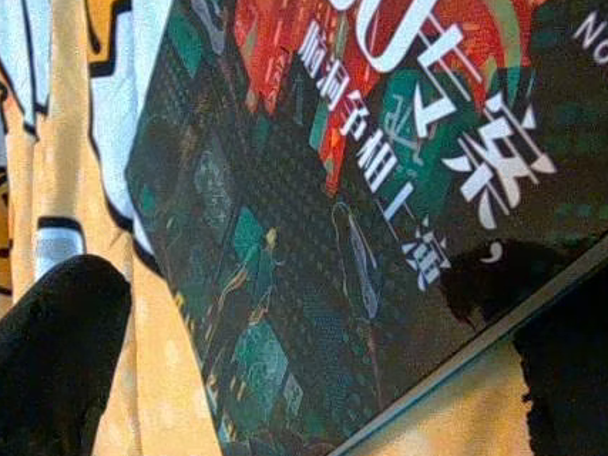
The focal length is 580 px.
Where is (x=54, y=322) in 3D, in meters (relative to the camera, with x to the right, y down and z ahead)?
(-0.034, 0.013, 0.076)

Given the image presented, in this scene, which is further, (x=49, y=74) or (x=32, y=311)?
(x=49, y=74)

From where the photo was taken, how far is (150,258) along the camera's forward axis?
0.239 m

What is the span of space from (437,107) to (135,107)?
178 mm

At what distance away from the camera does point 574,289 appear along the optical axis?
8.2 centimetres

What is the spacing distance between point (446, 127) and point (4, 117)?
0.414m

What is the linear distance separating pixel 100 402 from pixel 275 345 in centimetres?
6.4

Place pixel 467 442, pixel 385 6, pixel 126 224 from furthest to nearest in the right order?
pixel 126 224 → pixel 467 442 → pixel 385 6

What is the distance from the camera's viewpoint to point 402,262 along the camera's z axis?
95 millimetres

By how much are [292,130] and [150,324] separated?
146mm

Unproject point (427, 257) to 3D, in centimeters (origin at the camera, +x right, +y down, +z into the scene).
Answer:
(1.9, 0.5, 9.0)

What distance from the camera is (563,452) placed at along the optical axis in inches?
3.06

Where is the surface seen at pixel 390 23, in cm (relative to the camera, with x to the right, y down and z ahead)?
(1.4, -3.3, 9.3)

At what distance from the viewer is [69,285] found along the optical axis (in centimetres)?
8.5

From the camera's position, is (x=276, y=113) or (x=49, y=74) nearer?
(x=276, y=113)

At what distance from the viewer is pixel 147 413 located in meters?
0.243

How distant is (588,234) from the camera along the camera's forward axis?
72mm

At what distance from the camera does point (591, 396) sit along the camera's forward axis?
0.243 feet

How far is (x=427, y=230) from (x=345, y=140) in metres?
0.026

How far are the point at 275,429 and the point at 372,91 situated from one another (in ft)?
0.293

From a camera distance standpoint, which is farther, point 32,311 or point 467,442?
point 467,442

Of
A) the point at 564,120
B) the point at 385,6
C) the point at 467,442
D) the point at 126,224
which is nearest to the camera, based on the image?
the point at 564,120

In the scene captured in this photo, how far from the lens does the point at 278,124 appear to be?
128 millimetres
